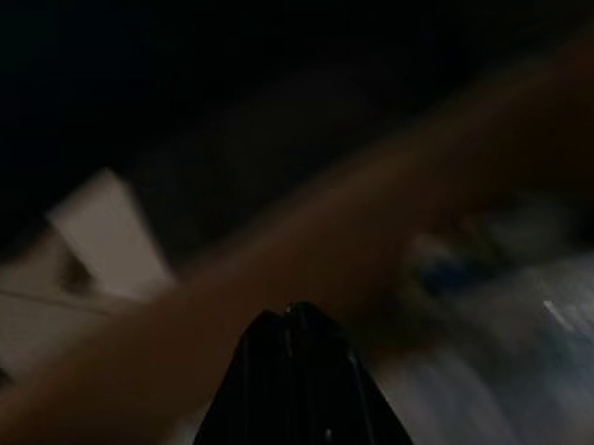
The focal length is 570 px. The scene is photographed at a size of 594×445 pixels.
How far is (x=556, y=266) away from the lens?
13.26 inches

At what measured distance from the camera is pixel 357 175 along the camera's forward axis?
29.7 centimetres

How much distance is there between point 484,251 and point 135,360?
0.214 meters

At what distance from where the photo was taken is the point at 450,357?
0.295m

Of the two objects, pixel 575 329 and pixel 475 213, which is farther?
pixel 475 213

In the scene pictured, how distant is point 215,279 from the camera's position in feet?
0.901

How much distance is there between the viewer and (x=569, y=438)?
0.874 ft

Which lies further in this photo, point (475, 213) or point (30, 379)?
point (475, 213)

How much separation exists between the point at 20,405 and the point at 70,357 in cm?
2.9

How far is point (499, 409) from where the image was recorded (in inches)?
10.92

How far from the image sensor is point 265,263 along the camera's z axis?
0.290 meters

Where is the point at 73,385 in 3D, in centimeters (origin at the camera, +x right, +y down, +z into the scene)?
(-10.2, 7.5, 25.3)

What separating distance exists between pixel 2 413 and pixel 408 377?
192mm

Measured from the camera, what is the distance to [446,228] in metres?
0.376

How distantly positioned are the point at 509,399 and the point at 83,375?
0.199 metres

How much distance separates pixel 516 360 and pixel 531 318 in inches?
1.09

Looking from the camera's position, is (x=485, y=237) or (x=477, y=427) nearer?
(x=477, y=427)

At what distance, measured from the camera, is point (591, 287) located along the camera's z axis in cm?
31.8

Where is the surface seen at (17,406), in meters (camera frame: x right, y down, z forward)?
(-0.122, 0.081, 0.240)

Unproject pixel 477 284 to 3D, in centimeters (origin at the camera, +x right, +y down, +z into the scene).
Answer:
(10.1, 3.6, 33.5)

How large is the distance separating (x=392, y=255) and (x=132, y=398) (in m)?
0.176
